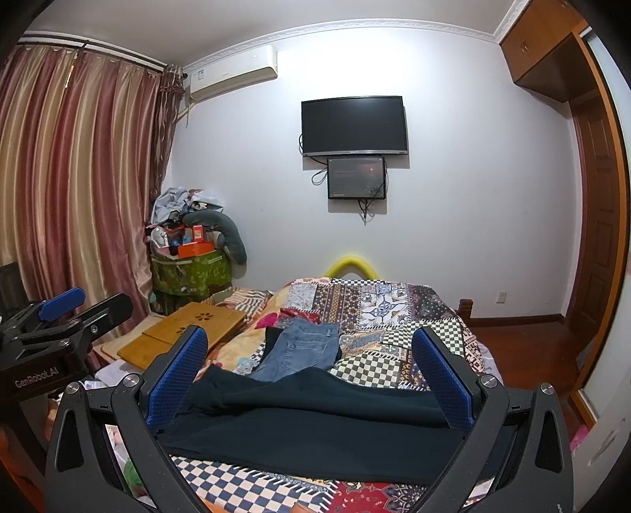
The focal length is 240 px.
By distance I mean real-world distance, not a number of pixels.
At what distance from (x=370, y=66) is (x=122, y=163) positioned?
2.092 meters

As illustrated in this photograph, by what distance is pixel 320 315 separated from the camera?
36.94 inches

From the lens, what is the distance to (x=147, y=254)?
1.750 meters

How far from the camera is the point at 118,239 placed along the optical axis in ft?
4.717

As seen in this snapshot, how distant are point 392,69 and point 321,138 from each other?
2.706 ft

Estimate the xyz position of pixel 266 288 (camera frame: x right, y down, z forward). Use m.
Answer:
(-0.360, 0.232, 2.043)

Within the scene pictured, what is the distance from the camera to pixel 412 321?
0.779 metres

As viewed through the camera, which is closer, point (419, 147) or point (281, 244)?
point (419, 147)

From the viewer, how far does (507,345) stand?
1.280 meters

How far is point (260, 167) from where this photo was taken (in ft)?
5.923

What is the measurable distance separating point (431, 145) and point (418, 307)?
1240 millimetres

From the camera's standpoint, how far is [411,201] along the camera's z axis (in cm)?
156.9

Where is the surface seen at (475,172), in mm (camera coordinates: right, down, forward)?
(1209, -643, 1373)

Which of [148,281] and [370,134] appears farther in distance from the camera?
[148,281]

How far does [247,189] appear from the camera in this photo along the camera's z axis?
1.875 meters

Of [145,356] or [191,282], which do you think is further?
[191,282]

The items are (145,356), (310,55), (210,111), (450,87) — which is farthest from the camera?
(210,111)

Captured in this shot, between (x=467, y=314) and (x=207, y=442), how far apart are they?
47.84 inches

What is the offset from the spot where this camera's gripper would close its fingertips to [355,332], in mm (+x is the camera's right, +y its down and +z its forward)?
(169, 222, 718)

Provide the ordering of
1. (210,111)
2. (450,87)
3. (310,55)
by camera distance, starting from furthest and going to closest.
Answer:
(210,111)
(310,55)
(450,87)

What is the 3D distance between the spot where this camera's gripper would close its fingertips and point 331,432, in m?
0.329

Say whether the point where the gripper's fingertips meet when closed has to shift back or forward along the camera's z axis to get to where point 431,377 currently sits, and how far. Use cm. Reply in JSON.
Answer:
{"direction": "back", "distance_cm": 4.1}

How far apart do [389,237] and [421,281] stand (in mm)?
418

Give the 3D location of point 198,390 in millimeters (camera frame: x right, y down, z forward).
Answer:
(-265, 313, 486)

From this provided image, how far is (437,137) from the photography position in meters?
1.395

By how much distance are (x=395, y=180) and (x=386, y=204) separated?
7.46 inches

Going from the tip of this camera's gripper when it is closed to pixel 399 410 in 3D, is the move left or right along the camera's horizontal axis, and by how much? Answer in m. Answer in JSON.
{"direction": "right", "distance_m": 0.171}
